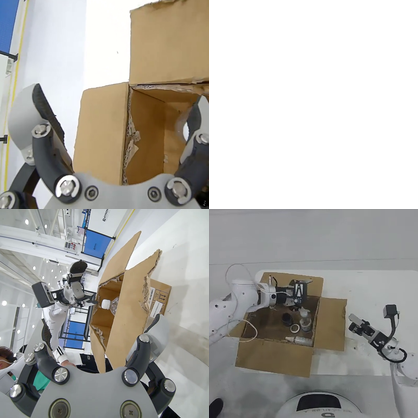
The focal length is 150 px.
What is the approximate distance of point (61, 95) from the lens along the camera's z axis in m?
1.752

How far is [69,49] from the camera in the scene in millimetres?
1773

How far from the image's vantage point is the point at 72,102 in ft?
5.304

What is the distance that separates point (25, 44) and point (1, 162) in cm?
194.4

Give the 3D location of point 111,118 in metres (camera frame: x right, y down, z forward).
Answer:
(0.012, 0.021, 0.235)

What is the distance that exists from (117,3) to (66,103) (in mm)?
1323

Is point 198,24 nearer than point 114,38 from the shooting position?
Yes

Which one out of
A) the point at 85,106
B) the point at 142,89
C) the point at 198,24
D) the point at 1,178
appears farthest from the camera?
the point at 1,178

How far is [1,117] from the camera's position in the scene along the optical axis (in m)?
2.570

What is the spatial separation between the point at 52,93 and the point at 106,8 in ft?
4.980

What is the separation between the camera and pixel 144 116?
0.850 ft

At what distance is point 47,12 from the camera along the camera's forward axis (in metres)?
2.245

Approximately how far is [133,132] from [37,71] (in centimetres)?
223.1

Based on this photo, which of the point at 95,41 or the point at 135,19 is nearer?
the point at 135,19

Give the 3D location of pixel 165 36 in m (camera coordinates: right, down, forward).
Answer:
(0.084, -0.094, 0.191)

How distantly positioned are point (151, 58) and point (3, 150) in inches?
117.91

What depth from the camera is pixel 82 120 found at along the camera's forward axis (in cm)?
28.1

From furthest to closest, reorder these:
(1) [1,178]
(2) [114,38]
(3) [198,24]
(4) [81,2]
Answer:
(1) [1,178]
(4) [81,2]
(2) [114,38]
(3) [198,24]

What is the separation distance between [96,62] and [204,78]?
0.393m

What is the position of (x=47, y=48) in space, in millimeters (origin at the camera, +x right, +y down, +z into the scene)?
(-792, -777, 2079)

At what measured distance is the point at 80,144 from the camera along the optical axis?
275 mm

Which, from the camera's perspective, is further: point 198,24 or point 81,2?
point 81,2

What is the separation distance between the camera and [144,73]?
0.670 ft
